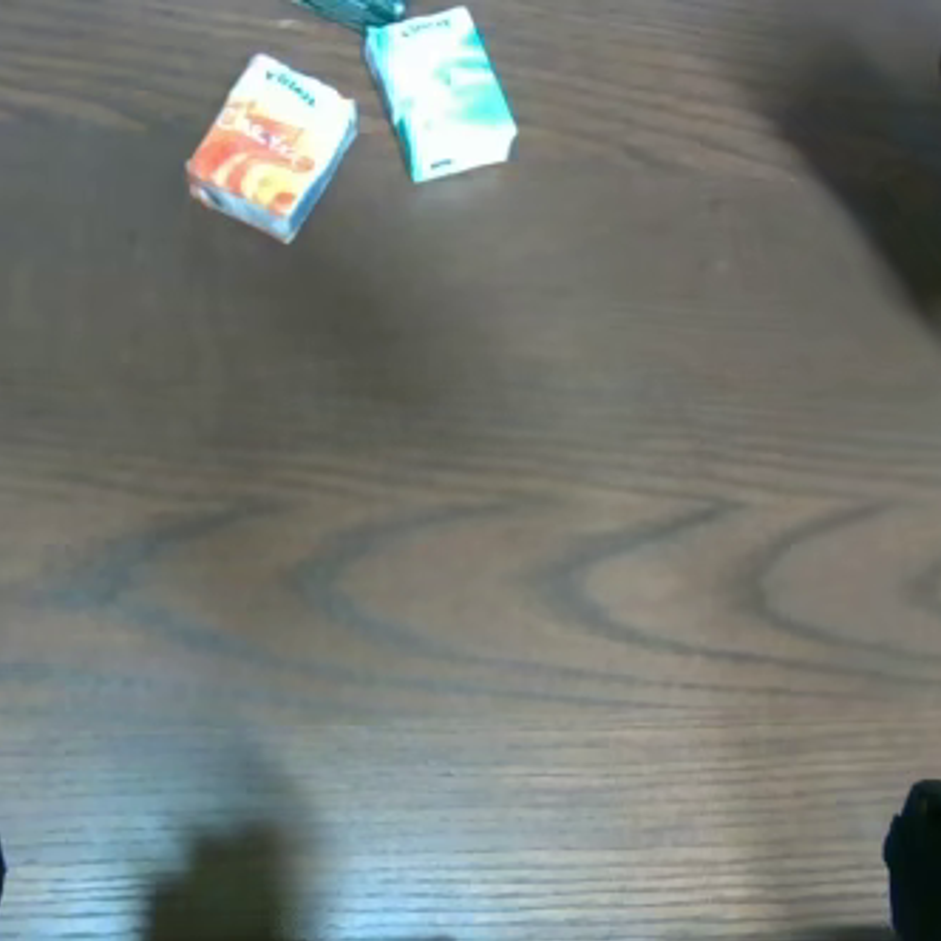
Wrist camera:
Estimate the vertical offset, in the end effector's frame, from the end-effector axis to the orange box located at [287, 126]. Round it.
up 5 cm
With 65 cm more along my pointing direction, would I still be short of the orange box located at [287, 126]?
no
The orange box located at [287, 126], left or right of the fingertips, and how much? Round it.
left 7 cm
